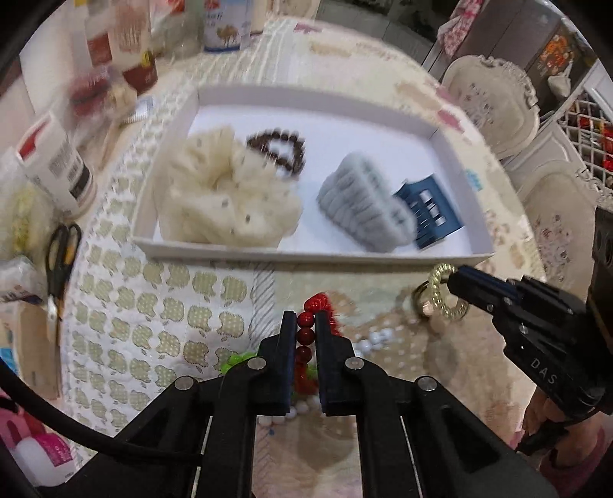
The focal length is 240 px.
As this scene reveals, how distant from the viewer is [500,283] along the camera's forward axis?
0.12 m

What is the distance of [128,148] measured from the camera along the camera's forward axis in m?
0.19

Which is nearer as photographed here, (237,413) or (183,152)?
(237,413)

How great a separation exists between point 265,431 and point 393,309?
0.14 metres

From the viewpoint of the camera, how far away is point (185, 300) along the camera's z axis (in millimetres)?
155

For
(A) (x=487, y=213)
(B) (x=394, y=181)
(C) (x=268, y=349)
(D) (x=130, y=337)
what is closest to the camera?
(C) (x=268, y=349)

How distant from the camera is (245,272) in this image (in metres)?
0.17

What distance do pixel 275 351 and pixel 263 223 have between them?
0.278ft

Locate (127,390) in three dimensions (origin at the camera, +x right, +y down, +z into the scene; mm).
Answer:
(-135, 100, 117)

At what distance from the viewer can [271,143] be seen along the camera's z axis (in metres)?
0.22

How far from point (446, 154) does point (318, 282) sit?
259 mm

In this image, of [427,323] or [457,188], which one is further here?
[457,188]

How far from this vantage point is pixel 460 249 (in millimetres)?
225

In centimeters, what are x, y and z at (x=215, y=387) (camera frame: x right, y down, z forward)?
(-3.0, 4.3, 6.5)

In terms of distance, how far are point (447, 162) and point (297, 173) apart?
0.714 ft

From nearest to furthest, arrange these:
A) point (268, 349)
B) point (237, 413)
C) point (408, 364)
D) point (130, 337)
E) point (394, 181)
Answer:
point (237, 413)
point (268, 349)
point (130, 337)
point (408, 364)
point (394, 181)

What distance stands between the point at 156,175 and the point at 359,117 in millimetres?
250

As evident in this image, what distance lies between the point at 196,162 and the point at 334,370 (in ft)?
0.53

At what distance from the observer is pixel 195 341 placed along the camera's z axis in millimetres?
146

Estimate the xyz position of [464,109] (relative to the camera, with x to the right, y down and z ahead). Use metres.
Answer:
(0.616, -0.578, 0.632)

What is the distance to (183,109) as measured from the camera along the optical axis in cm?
18.8

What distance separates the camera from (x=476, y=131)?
386 mm

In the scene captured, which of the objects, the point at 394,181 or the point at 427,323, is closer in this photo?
the point at 427,323
